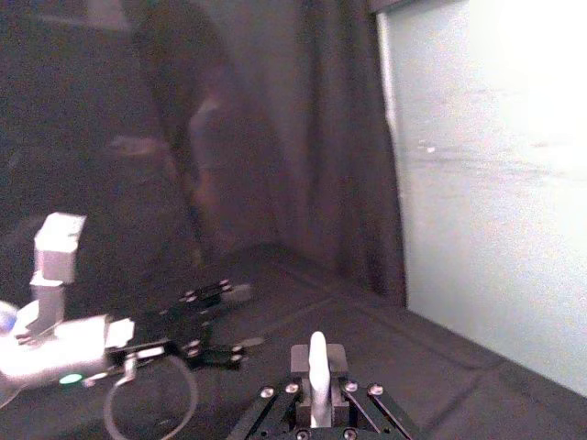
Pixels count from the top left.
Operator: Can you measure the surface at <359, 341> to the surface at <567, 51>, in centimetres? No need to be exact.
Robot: 52 centimetres
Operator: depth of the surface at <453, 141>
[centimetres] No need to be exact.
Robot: 73 centimetres
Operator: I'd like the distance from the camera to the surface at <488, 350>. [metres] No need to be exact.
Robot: 0.43 metres
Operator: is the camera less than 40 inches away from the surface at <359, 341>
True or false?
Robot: true
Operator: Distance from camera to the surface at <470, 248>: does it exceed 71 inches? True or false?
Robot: false
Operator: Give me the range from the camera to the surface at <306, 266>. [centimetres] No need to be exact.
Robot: 74 centimetres
